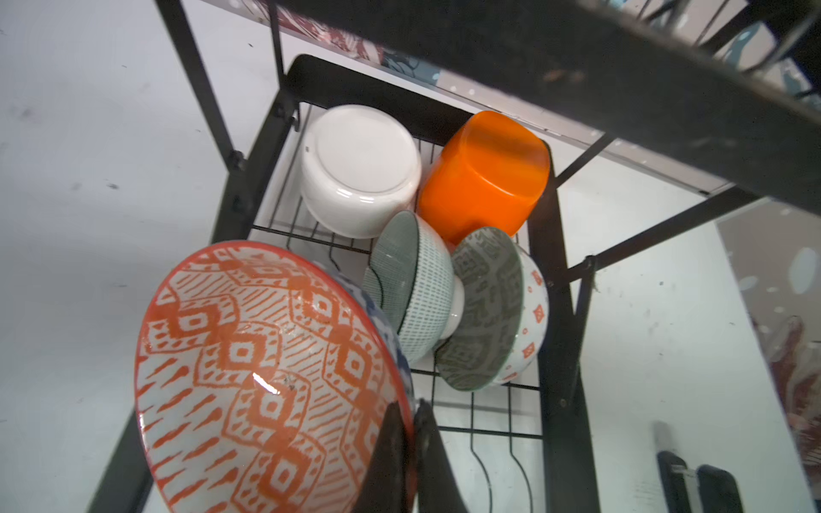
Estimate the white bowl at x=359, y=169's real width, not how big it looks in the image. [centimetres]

9.8 cm

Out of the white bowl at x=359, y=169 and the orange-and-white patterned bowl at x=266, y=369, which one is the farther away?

The white bowl

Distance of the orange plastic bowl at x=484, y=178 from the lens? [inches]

9.2 in

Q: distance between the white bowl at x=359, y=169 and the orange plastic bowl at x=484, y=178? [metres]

0.101 m

